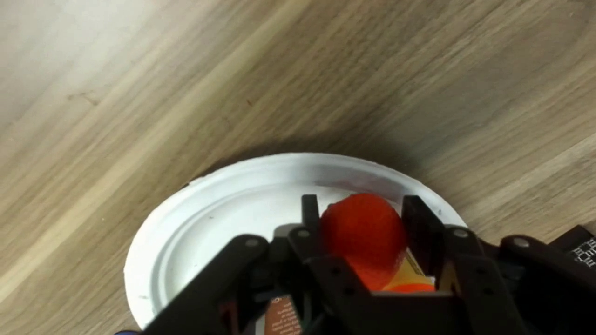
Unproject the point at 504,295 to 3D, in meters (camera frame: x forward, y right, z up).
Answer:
(0.087, 0.052, -0.032)

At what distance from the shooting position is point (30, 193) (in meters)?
0.191

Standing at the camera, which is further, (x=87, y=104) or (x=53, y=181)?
(x=53, y=181)

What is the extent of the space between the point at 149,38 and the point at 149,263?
0.400 feet

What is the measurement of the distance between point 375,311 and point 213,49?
130 millimetres

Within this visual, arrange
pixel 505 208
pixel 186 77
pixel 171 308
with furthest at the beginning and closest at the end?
pixel 505 208 > pixel 186 77 > pixel 171 308

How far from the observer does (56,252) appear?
0.213m

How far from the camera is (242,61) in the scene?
159mm

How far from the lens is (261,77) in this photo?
0.164 m

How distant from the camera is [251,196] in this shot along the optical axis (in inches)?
7.72

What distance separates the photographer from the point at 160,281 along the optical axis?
8.27 inches

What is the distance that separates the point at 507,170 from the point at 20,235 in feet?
0.951

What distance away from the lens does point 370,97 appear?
0.561ft

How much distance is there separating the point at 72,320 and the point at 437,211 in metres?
0.260

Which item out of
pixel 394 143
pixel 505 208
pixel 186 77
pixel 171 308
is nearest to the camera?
pixel 171 308

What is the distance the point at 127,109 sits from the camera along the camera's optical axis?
0.553 ft

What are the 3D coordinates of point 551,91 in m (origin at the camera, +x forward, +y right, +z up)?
(0.174, 0.128, 0.040)

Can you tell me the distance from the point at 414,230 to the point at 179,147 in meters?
0.124

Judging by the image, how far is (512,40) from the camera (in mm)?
160

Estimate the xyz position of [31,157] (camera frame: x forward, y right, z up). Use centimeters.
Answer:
(18.0, -14.1, 0.6)

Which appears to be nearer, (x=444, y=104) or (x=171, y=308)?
(x=171, y=308)

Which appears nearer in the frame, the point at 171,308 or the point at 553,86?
the point at 171,308

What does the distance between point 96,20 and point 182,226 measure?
4.24 inches
